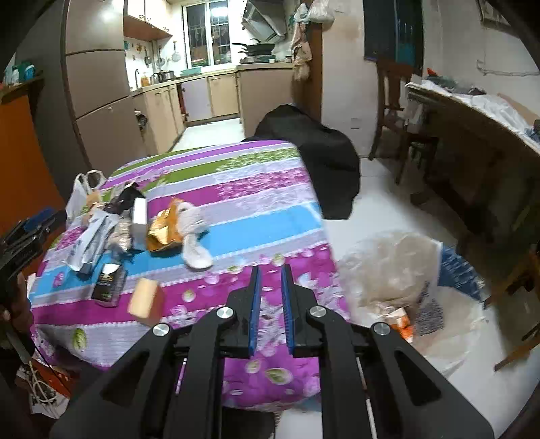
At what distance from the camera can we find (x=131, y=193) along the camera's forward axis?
0.290m

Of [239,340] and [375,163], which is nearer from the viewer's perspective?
[239,340]

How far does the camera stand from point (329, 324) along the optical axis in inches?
2.68

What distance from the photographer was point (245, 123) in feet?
5.256

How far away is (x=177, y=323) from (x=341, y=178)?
3.919 feet

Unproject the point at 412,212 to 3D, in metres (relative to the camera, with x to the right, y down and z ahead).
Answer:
(0.875, -0.060, 1.069)

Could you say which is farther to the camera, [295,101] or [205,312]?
[295,101]

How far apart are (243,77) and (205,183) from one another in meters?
1.409

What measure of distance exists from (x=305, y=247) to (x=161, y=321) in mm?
199

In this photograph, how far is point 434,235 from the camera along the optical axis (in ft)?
2.991

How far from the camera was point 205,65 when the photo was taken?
101.35 inches

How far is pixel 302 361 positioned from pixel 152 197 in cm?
39.1

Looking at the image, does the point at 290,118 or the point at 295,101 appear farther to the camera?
the point at 295,101

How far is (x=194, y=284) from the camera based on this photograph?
0.744ft

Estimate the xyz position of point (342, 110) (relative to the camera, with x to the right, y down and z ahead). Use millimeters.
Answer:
(540, -857, 1354)

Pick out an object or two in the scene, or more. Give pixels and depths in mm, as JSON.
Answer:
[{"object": "black bag", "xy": [313, 148], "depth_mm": 1110}, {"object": "crumpled white tissue", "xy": [194, 232], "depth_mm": 266}, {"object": "open translucent trash bag", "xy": [401, 270], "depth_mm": 327}, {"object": "small dark box", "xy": [109, 283], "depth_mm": 202}]

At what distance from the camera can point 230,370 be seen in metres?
0.154

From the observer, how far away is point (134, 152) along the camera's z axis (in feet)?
3.512
